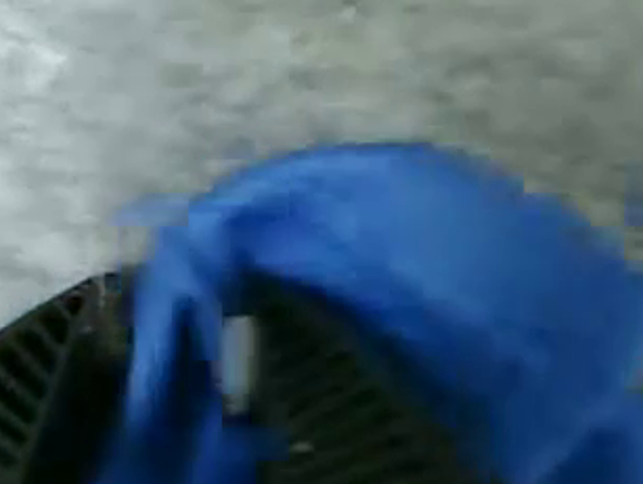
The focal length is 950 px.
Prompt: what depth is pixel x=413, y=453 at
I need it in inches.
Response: Estimated at 3.9 in.

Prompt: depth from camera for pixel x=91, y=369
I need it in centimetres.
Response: 11.7 cm from the camera.

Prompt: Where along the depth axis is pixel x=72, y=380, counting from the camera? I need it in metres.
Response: Approximately 0.111 m.

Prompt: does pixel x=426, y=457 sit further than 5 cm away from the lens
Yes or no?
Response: yes

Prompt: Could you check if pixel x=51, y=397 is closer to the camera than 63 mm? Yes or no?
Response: no

